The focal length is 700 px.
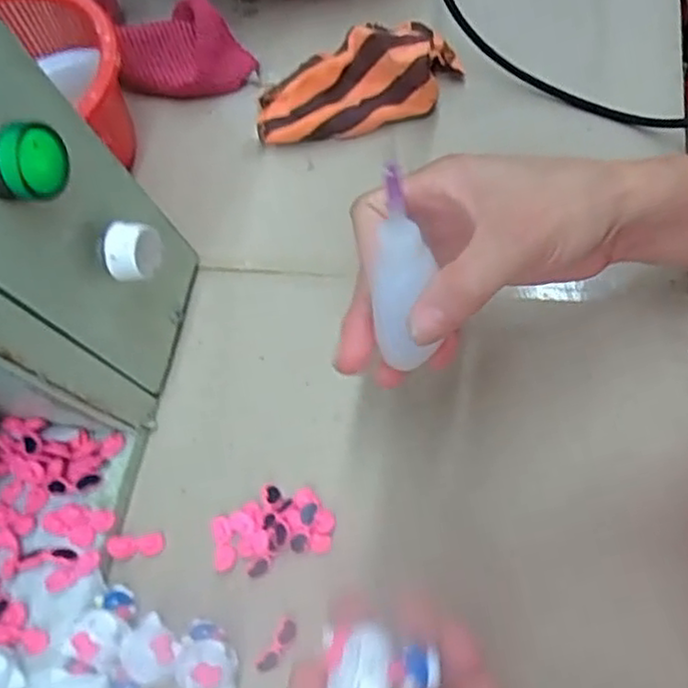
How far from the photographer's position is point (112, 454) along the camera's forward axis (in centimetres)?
36.7

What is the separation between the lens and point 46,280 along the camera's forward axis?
0.306 meters

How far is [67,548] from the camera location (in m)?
0.350

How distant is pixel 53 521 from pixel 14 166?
0.166 m

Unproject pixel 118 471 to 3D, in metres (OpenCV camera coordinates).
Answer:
(-0.105, 0.061, 0.366)

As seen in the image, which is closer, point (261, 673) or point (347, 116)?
point (261, 673)

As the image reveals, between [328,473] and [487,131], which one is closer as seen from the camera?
[328,473]

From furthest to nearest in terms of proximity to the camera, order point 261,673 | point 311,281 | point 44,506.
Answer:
1. point 311,281
2. point 44,506
3. point 261,673

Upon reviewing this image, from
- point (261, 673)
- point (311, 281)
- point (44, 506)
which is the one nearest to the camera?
point (261, 673)

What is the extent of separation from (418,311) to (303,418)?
0.116m

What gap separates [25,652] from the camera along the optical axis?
0.332 metres

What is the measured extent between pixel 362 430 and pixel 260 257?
0.412ft

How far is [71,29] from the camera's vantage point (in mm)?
451

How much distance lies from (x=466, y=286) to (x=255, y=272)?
176 mm

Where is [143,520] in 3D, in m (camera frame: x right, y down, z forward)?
(-0.092, 0.083, 0.360)

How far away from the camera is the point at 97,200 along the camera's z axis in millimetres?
335

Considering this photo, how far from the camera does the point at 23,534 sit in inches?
13.79

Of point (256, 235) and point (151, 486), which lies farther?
point (256, 235)

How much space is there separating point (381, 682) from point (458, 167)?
0.190m

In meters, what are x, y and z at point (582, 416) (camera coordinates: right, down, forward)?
(0.120, 0.036, 0.337)

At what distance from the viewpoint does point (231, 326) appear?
0.398m

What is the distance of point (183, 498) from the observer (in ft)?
1.176

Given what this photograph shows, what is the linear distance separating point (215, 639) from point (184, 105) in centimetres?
32.7
